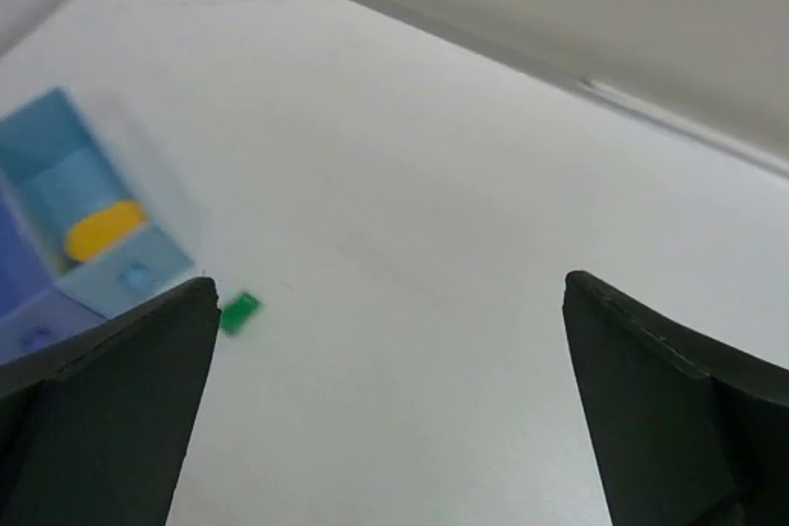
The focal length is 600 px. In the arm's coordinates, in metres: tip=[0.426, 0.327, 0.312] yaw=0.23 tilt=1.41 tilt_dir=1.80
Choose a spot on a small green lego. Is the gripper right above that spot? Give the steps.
Small green lego: at (239, 312)
Spot straight below the gripper: (427, 461)
Offset right in the image ≈ -0.137 m
Offset up in the image ≈ 0.105 m
Image right, in the arm's axes = (cos(yaw), sin(yaw)) = (cos(0.23), sin(0.23)) = (0.974, 0.228)
Image up, in the arm's axes = (-sin(yaw), cos(yaw)) = (-0.228, 0.974)
Move = offset right · image right + offset up · image up = -0.137 · (0.974, 0.228) + 0.105 · (-0.228, 0.974) = (-0.157, 0.071) m
Goal = tip + move = (0.426, 0.327) + (-0.157, 0.071) = (0.269, 0.398) m
Length of the move = √((-0.157)² + 0.071²) = 0.172 m
Lined up (within 0.02 m)? 0.172 ≥ 0.02, so no
